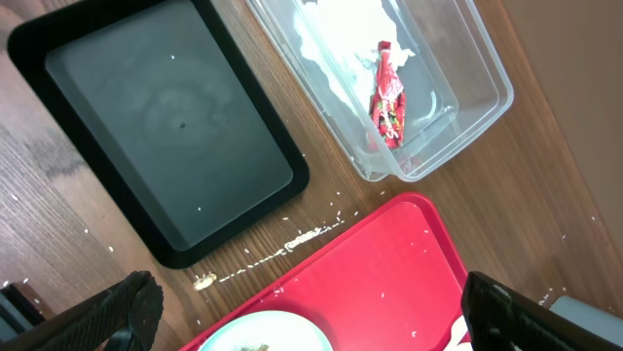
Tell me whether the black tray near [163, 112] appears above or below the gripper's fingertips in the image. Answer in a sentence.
The black tray near [163, 112] appears above the gripper's fingertips in the image.
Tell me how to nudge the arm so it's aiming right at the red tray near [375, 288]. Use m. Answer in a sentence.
Move the gripper 0.087 m to the right and 0.254 m down.
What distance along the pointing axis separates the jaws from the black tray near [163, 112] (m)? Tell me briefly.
Around 0.276 m forward.
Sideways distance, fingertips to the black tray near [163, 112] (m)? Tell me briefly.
Around 0.166 m to the left.
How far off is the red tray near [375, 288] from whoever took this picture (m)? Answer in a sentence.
It's roughly 0.431 m from the lens.
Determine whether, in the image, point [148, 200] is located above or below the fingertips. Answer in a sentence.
In the image, point [148, 200] is above the fingertips.
